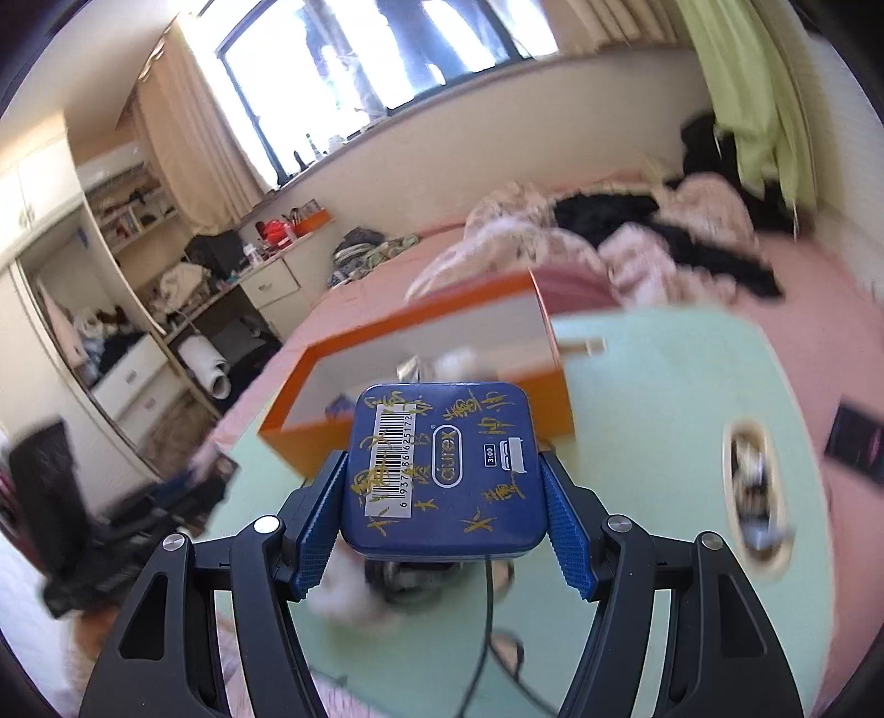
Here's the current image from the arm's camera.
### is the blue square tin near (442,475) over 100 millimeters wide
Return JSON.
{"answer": false}

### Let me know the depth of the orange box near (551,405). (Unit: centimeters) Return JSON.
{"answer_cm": 20}

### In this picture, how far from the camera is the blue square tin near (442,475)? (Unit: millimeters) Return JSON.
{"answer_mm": 99}

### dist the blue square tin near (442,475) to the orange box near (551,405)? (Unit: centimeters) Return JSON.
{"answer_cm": 12}

